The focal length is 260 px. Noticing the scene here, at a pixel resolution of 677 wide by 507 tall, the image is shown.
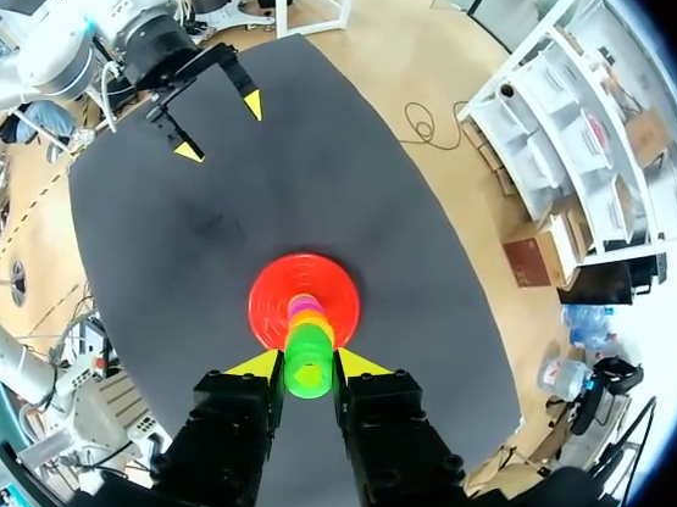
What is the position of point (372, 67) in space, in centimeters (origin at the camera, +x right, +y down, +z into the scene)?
(24.7, -120.2, 134.3)

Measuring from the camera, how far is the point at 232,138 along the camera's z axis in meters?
0.407

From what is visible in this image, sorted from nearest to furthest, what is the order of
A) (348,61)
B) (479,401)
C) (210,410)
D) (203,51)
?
1. (210,410)
2. (203,51)
3. (479,401)
4. (348,61)

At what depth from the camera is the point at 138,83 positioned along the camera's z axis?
0.144 meters

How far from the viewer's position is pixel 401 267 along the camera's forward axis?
0.425 metres

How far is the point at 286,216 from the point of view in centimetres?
40.6

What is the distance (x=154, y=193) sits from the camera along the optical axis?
1.229ft

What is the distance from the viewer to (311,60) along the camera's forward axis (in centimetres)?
45.0

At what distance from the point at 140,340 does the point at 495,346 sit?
0.692 m

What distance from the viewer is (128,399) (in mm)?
446

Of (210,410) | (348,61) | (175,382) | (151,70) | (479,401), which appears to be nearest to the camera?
(210,410)

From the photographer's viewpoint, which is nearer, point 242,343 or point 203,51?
point 203,51

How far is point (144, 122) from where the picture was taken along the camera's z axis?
382 millimetres

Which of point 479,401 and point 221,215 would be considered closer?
point 221,215

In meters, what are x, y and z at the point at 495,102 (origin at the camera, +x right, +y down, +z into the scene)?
(0.932, -0.871, 1.102)

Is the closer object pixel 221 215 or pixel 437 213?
pixel 221 215

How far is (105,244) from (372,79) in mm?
1593

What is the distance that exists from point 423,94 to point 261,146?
145.3cm

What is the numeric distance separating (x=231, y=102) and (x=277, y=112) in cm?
10.1

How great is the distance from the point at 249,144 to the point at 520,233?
4.841 ft

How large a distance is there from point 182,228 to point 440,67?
2009 mm

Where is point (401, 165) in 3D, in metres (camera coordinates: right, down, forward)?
(0.118, -0.162, 0.447)

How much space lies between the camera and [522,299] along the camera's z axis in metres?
1.314
